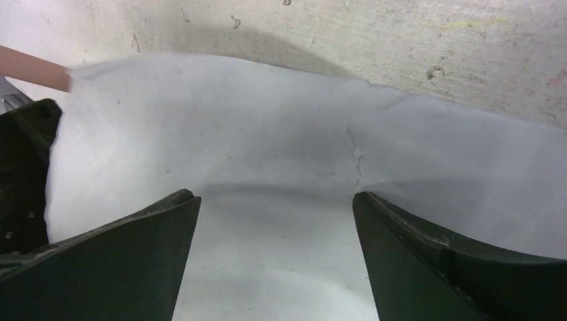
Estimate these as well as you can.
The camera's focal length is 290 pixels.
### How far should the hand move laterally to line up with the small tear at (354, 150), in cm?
right: 4.0

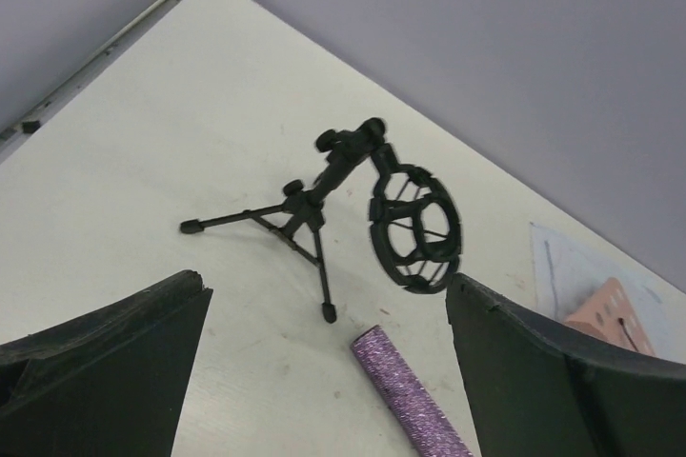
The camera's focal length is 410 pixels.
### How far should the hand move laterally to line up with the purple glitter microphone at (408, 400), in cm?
right: 7.2

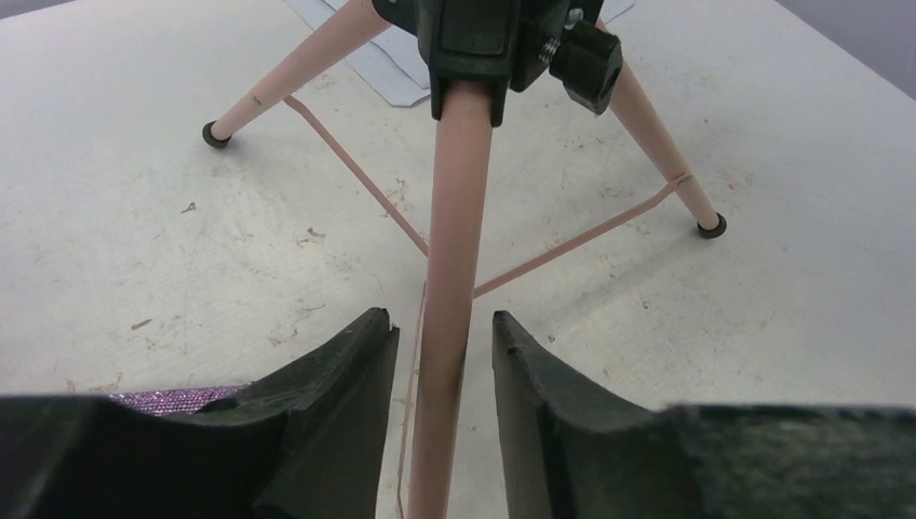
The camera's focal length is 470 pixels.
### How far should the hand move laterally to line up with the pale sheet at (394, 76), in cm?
left: 5.4

